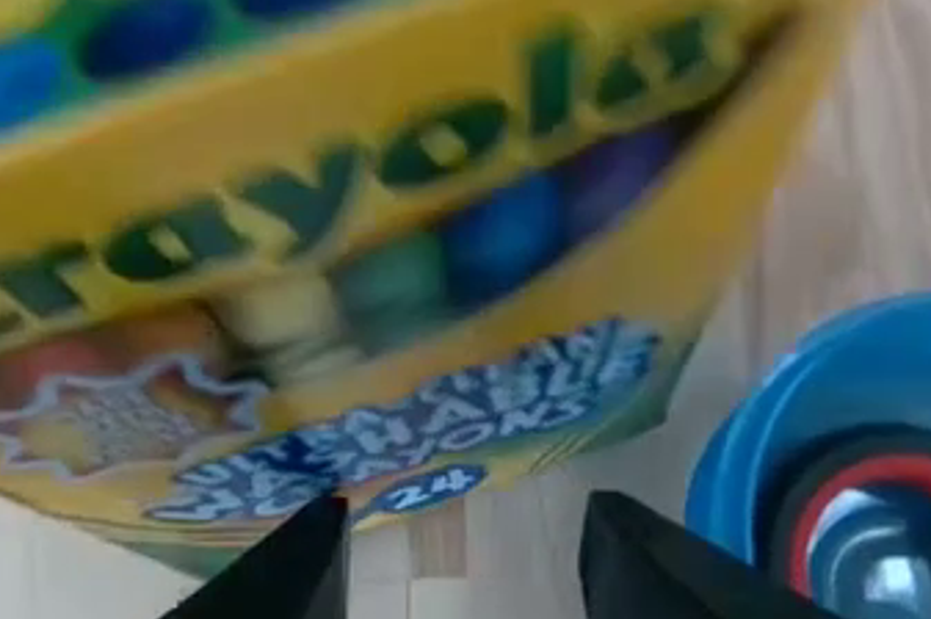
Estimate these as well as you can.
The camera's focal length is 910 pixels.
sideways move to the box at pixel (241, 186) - left 18 mm
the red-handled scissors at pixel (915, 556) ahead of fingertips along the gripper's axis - 14 mm
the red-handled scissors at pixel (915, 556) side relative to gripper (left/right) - right
